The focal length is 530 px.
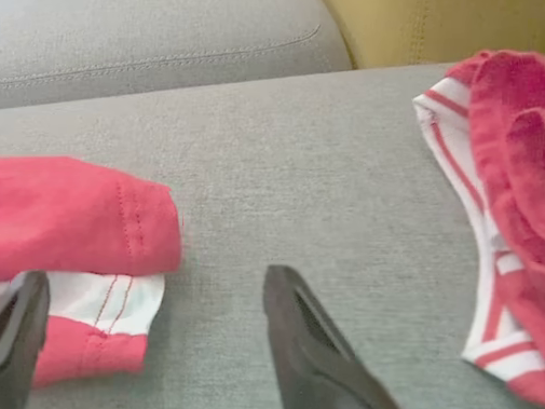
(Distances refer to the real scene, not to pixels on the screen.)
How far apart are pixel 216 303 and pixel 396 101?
187mm

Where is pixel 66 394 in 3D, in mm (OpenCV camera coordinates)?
(-65, 61, 158)

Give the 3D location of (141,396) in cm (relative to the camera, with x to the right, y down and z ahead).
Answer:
(-4.0, 6.0, 15.9)

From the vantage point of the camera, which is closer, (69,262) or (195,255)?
(69,262)

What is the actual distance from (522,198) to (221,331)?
10.8 centimetres

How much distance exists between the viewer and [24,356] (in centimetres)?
8.2

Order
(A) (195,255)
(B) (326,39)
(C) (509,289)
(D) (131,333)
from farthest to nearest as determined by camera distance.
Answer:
(B) (326,39) → (A) (195,255) → (C) (509,289) → (D) (131,333)

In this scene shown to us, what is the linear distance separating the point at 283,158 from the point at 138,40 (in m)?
0.350

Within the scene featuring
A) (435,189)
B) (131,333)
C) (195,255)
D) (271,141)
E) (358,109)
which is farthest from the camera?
(358,109)

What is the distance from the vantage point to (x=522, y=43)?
20.39 inches

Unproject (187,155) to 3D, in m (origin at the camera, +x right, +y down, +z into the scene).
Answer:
(-0.044, -0.025, 0.277)

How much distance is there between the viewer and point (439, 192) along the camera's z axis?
9.61 inches

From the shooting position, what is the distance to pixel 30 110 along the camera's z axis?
0.358m

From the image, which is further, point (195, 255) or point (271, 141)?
point (271, 141)

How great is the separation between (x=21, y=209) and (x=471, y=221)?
17.0cm

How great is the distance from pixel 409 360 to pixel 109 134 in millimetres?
214

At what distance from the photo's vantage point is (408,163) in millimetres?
264

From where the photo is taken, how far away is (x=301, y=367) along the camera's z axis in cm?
8.4

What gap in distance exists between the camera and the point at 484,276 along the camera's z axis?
0.197 m

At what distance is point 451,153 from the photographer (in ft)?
0.854

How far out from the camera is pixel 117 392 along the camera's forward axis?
0.160 metres

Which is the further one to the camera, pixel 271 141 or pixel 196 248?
pixel 271 141

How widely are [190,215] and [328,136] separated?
0.094 meters
